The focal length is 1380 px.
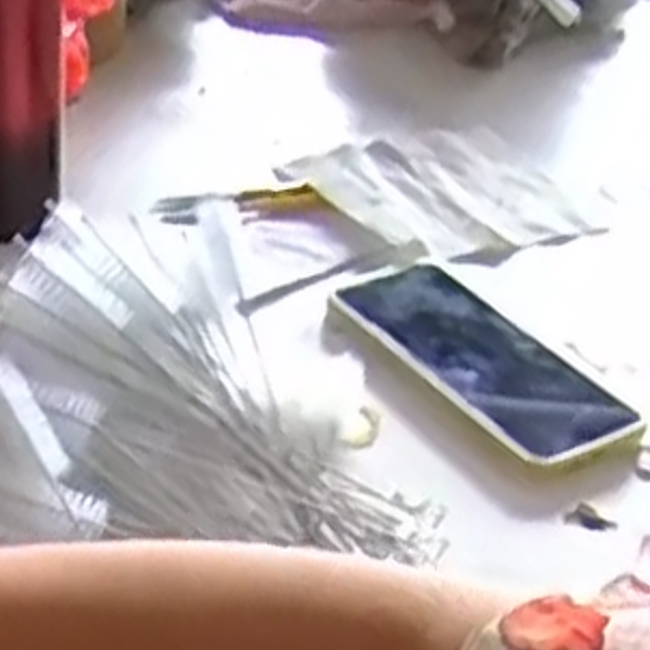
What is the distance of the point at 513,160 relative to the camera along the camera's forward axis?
0.885 meters

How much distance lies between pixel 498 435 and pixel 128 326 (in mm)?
185

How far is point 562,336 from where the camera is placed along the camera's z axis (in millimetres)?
722

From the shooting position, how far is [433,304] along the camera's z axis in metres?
0.735

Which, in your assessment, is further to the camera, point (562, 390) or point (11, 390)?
point (562, 390)

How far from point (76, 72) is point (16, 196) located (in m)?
0.152

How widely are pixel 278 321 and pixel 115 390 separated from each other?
0.208 meters

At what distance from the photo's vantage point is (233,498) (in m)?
0.565

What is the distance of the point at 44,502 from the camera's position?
1.653 ft

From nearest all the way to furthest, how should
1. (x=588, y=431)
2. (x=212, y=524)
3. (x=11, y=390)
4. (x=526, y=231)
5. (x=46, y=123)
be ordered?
1. (x=11, y=390)
2. (x=212, y=524)
3. (x=588, y=431)
4. (x=46, y=123)
5. (x=526, y=231)

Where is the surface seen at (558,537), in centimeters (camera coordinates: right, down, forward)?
(10.1, 9.2, 61.2)

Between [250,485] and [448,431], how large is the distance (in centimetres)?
12.6

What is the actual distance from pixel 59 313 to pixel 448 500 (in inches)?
7.99

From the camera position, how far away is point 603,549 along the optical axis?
23.91 inches

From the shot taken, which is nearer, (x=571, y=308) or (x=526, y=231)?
(x=571, y=308)

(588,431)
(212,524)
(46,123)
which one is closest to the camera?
(212,524)

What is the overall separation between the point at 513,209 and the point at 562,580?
0.311 metres

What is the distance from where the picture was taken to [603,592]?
0.602 meters

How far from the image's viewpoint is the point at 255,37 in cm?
101.0

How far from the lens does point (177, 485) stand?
1.849 feet

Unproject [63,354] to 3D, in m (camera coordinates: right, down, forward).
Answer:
(-0.108, 0.012, 0.564)

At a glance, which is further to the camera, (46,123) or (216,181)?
(216,181)

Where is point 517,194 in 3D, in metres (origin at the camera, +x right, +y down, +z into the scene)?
(0.118, -0.080, 0.867)
